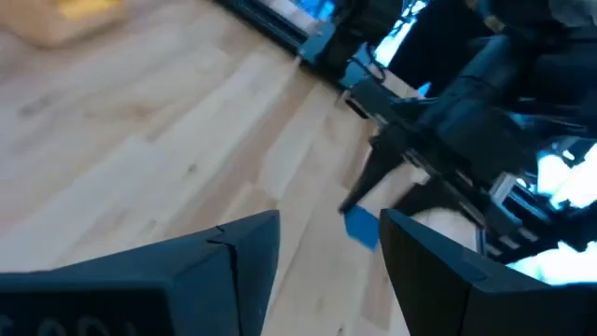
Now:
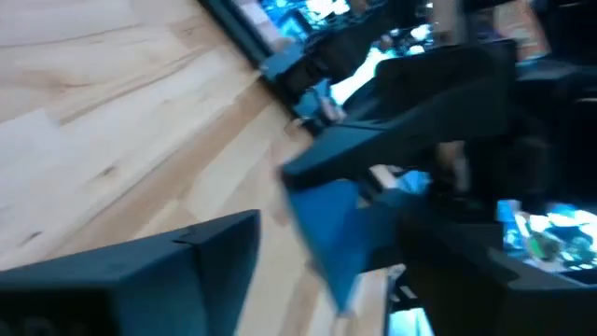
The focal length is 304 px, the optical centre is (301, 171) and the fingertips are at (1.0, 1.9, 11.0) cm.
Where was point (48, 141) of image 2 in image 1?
[144, 155]
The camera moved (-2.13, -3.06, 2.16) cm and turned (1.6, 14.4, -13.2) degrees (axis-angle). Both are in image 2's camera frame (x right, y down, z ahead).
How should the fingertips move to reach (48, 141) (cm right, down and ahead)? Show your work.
Same point in image 1: (144, 155)
Lens distortion: small
Without the rotation = (144, 155) rotated by (-1.6, -14.4, 13.2) degrees = (40, 110)
Shift in y = 110 − 141 = -31 px
Pixels from centre = 110 − 171 = -61 px
Depth = (focal length × move down − pixels from centre × move ahead) / shift = (304 × (-3.06) − (-61) × 2.16) / (-31) = (-930.24 − (-131.76)) / (-31) = -798.48 / (-31) = 25.8 cm
Right of the camera ≈ -21.9 cm
Down from the camera ≈ -2.6 cm
From the fingertips = (right, down, depth) − fingertips = (-21.9, -2.6, 25.8) − (1.0, 1.9, 11.0) = (-22.9, -4.5, 14.8) cm
Between the fingers? no
